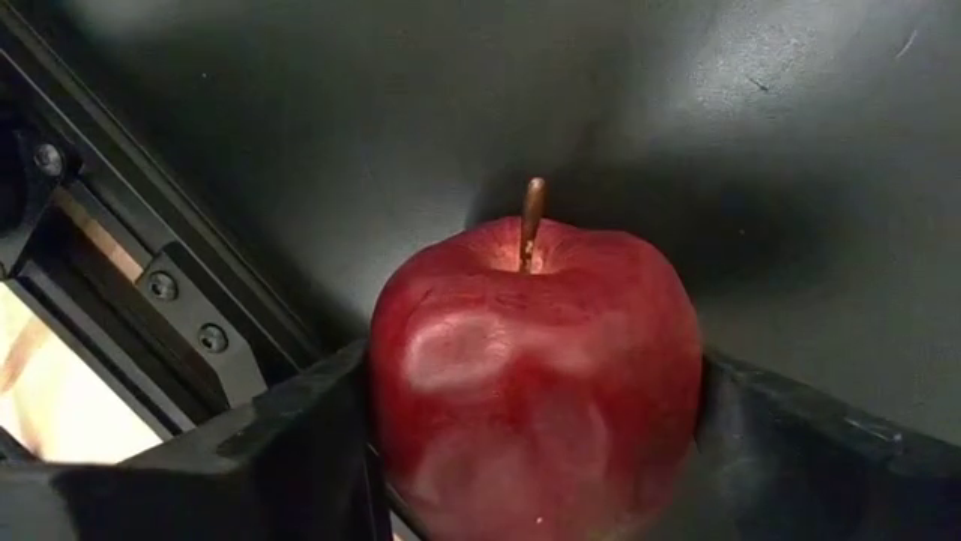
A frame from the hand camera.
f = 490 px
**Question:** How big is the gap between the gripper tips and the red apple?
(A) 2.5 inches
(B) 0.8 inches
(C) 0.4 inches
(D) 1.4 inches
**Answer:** (D) 1.4 inches

